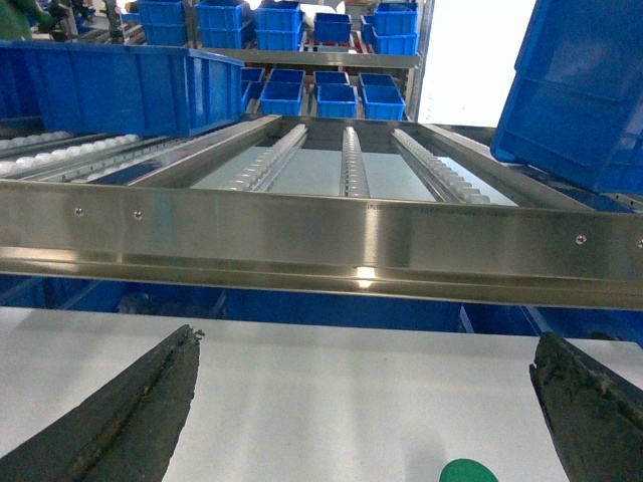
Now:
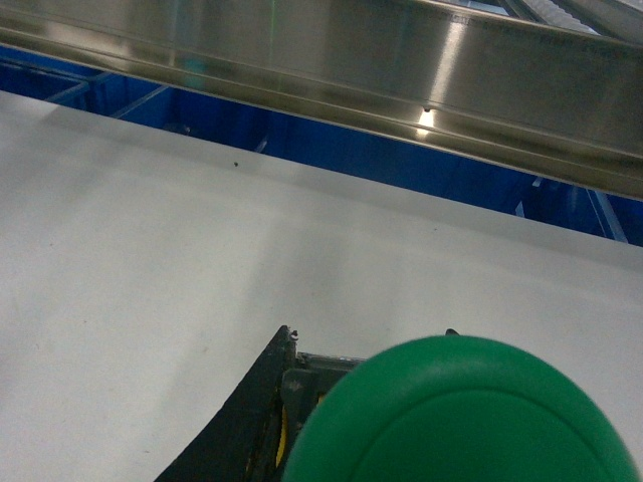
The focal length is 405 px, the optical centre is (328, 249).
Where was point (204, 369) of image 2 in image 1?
out of view
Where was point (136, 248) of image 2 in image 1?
hidden
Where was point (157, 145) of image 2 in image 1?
[129, 329]
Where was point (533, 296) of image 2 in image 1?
[481, 403]
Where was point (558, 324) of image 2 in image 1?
[507, 424]
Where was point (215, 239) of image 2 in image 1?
[192, 409]
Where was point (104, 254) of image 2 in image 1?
hidden
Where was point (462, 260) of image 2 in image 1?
[414, 382]
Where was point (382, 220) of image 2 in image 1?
[338, 360]
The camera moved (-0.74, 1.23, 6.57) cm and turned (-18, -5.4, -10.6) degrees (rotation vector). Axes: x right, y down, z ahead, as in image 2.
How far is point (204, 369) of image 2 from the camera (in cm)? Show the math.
In image 1: out of view, so can't triangulate
Depth ≈ 26.5 cm
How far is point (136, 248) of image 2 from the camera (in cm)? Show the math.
In image 1: hidden, so can't triangulate
Depth ≈ 32.3 cm
